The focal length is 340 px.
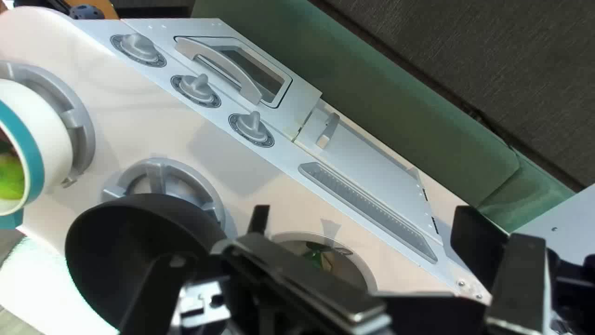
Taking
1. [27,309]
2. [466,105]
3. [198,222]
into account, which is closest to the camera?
[198,222]

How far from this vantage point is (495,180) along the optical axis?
726mm

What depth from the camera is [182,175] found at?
1.178 feet

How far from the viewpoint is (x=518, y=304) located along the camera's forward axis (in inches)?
3.16

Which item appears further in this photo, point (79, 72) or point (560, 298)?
point (79, 72)

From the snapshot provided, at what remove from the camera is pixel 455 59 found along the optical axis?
1.03 m

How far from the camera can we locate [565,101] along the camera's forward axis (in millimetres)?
1013

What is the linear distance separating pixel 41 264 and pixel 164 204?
499 millimetres

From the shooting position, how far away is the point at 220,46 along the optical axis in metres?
0.56

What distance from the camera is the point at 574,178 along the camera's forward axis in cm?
110.3

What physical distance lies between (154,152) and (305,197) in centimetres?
16.9

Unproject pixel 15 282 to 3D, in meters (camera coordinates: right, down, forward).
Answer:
(-0.527, 0.210, 0.634)

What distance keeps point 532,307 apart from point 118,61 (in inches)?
14.47

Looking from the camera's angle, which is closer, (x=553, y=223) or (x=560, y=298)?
(x=560, y=298)

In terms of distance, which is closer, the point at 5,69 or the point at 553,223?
the point at 5,69

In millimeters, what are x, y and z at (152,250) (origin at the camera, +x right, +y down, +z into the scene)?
(-142, 79, 331)

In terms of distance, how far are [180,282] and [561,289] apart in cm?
9.9

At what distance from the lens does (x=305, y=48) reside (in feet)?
2.30

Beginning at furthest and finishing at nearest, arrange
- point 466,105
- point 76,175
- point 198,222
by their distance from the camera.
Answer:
1. point 466,105
2. point 76,175
3. point 198,222

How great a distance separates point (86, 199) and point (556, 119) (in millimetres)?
1231

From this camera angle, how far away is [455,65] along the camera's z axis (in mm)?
1036

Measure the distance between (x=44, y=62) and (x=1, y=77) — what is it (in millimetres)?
40

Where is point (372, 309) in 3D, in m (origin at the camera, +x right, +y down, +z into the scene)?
(0.016, 0.030, 0.073)
